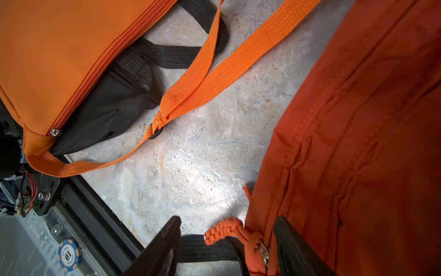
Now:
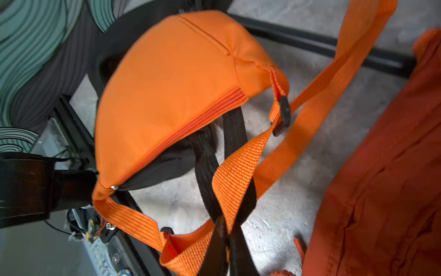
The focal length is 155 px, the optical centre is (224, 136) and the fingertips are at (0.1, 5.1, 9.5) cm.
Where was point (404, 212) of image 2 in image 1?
[350, 145]
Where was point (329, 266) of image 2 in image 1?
[271, 205]
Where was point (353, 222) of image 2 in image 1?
[299, 159]
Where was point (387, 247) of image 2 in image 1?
[329, 183]
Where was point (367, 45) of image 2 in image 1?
out of view
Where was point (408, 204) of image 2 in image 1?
[354, 135]
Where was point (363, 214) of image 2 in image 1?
[309, 151]
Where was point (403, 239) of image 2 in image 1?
[346, 173]
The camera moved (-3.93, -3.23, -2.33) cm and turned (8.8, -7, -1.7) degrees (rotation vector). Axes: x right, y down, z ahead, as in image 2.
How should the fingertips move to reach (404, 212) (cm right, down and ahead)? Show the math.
Same point in image 1: (350, 145)
Lens distortion: small, but non-square pixels can throw off triangulation
Depth by eye ≈ 13.2 cm
Right of the camera ≈ 15.4 cm
Down from the camera ≈ 6.1 cm
Offset = (right, down, depth) - fingertips = (15.4, 6.1, 13.2) - (0.1, 5.1, 9.5) = (15.3, 1.0, 3.7) cm
Is that point where the fingertips would close? no
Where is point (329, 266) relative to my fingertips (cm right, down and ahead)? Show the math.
Same point in image 1: (271, 205)
Lens distortion: small
Corrected for the turn = (271, 205) rotated by (-8.8, 7, 1.7) degrees = (295, 242)
Disparity in x = 295 - 329 = -34 px
Pixels from centre = 295 - 224 = 71 px
Depth = (focal length * move right - pixels from centre * move ahead) / disparity = (155 * (-3.93) - 71 * (-2.33)) / (-34) = (-609.15 - (-165.43)) / (-34) = -443.72 / (-34) = 13.1 cm
Right of the camera ≈ 8.9 cm
Down from the camera ≈ 10.3 cm
Offset = (right, down, depth) - fingertips = (8.9, 10.3, 13.1) - (0.1, 5.1, 9.5) = (8.8, 5.2, 3.6) cm
Is that point where the fingertips would close? no
